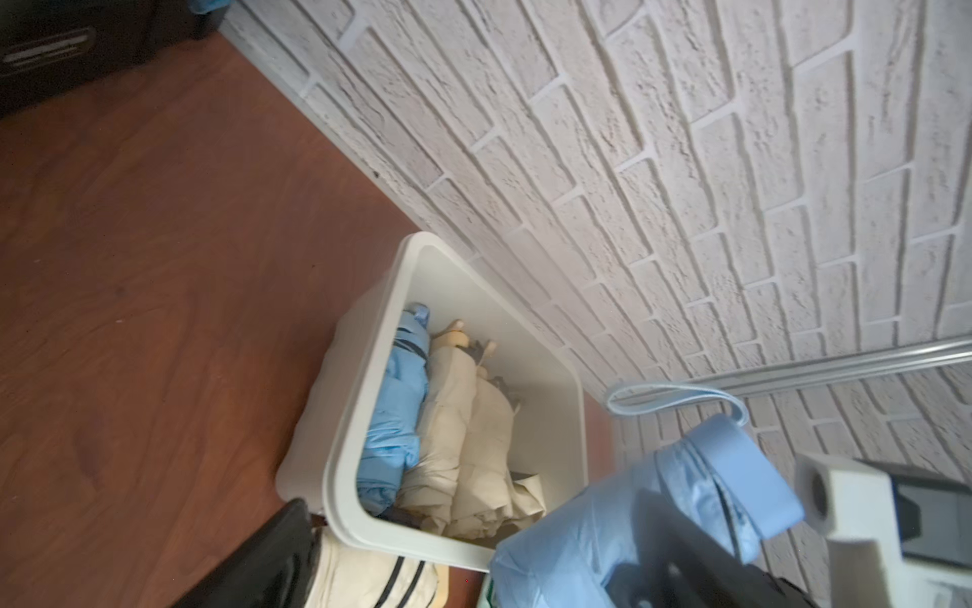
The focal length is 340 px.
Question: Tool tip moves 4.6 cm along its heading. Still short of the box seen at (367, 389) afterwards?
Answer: Yep

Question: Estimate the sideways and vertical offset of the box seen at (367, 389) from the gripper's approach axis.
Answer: The gripper should go 6.5 cm to the left and 4.0 cm down.

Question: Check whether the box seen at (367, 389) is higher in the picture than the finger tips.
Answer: Yep.

